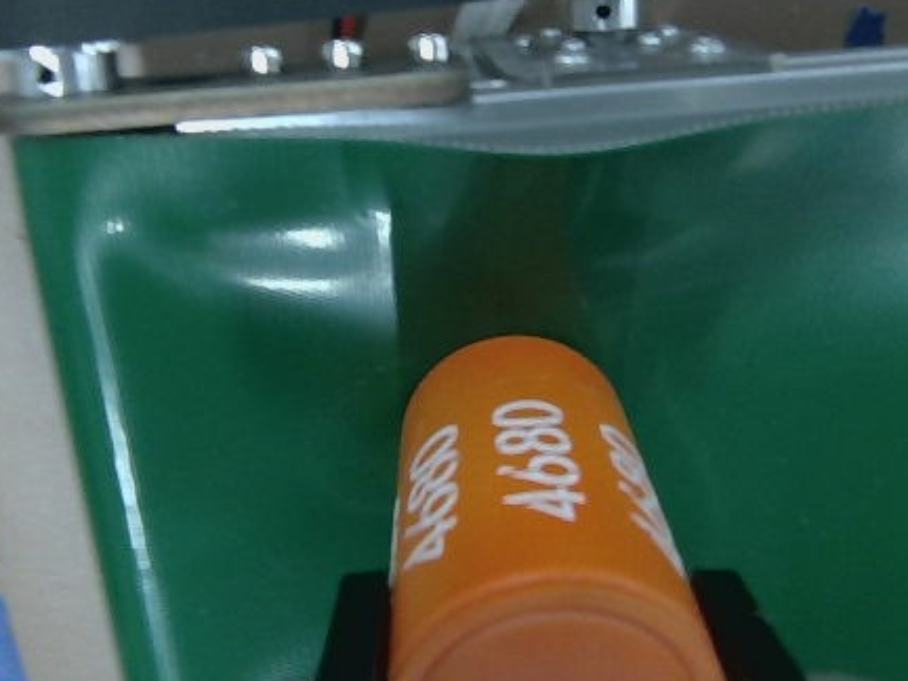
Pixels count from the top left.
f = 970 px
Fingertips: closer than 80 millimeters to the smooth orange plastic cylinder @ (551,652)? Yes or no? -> yes
